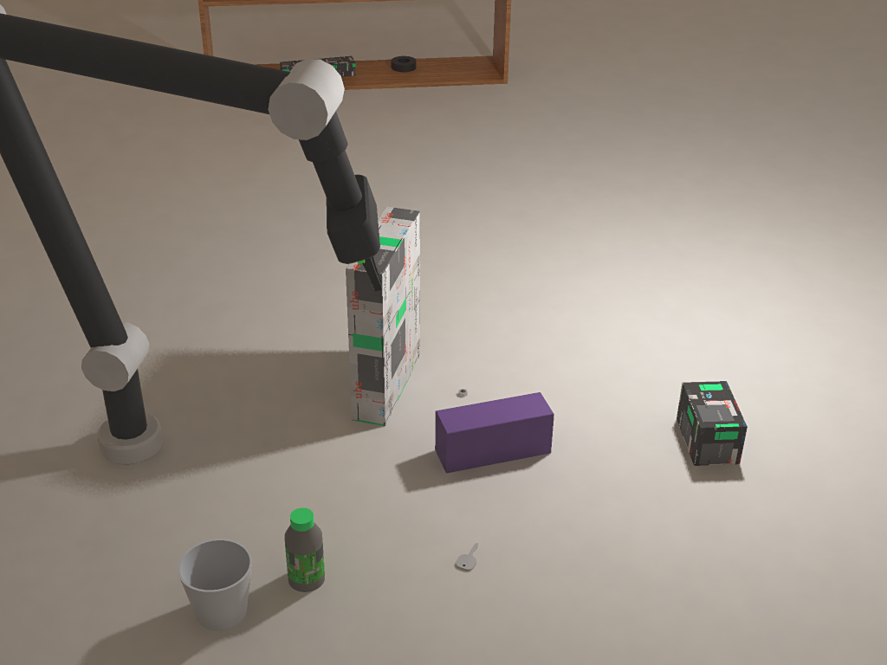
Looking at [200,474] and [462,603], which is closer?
[462,603]

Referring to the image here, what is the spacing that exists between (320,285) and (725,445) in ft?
2.68

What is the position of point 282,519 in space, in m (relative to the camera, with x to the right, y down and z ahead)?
(-0.225, 0.263, 1.638)

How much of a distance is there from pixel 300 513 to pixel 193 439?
14.29 inches

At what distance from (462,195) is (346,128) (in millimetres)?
427

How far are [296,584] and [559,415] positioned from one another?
0.53 metres

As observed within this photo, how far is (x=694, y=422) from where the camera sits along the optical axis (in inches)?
68.31

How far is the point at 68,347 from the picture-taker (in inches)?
78.05

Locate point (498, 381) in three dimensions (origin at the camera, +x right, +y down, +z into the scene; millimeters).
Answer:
(90, 80, 1916)

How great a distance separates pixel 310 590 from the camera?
1.53 metres

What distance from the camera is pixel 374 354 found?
5.717 feet

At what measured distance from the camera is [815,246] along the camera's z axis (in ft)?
7.55

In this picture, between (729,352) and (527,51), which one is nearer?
(729,352)

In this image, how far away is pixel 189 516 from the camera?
164.2 centimetres

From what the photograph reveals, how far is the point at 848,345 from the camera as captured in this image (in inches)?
79.24

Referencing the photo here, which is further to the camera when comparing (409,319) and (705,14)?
(705,14)

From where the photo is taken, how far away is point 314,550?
149.2cm
